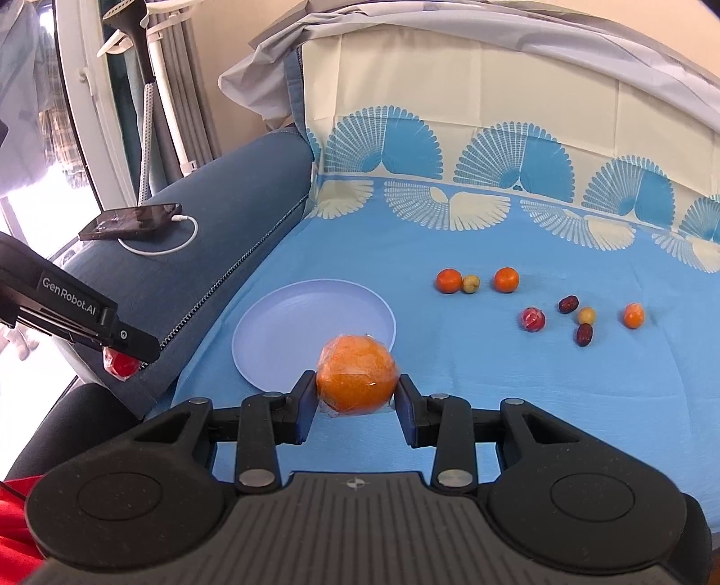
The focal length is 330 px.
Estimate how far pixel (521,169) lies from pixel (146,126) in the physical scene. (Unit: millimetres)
I'd say 906 millimetres.
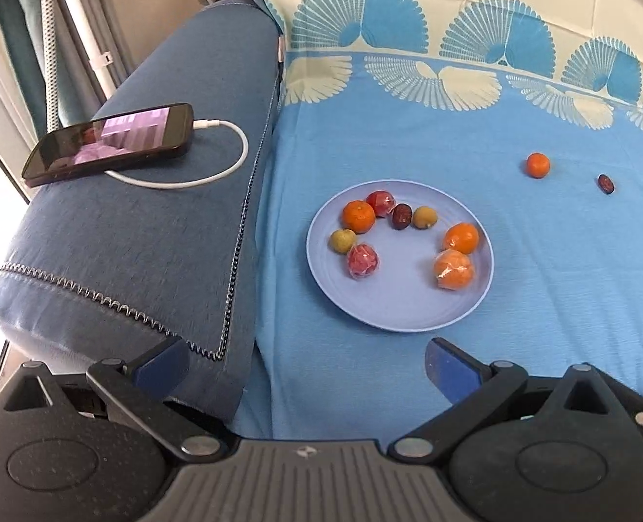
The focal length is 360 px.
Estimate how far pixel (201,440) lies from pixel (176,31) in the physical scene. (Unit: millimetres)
I'd say 643 millimetres.
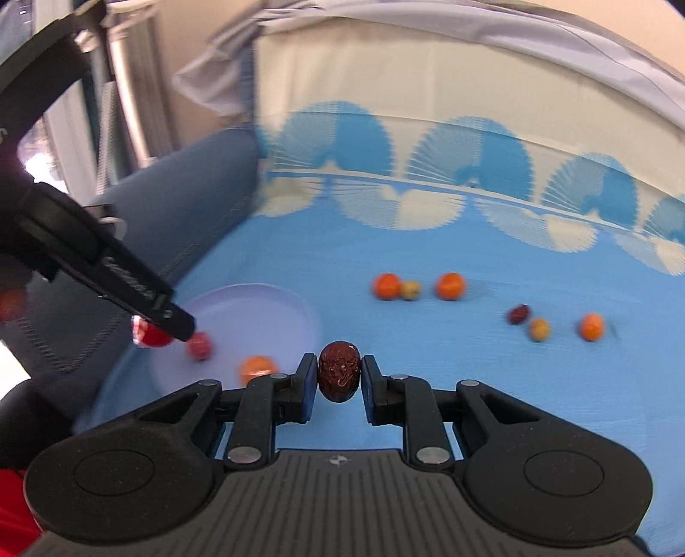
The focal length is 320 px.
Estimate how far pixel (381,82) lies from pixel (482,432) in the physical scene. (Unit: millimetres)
I'd say 676 millimetres.
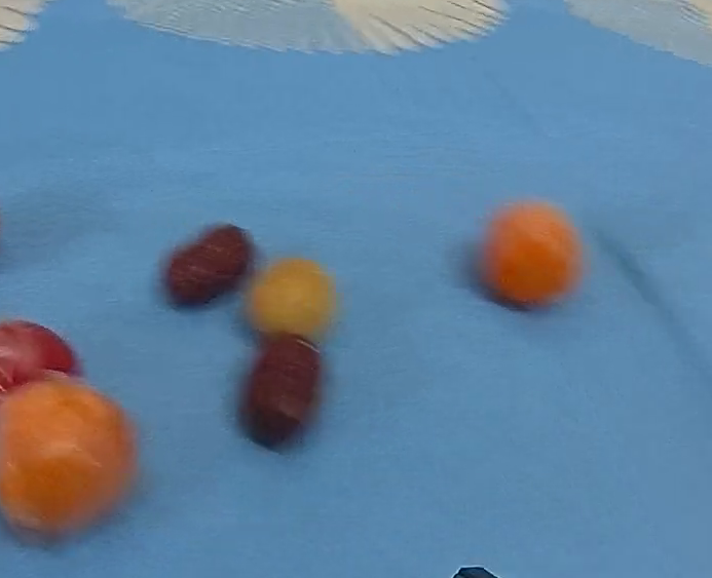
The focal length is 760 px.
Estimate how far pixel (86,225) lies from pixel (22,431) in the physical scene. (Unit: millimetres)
I'd say 128 millimetres.
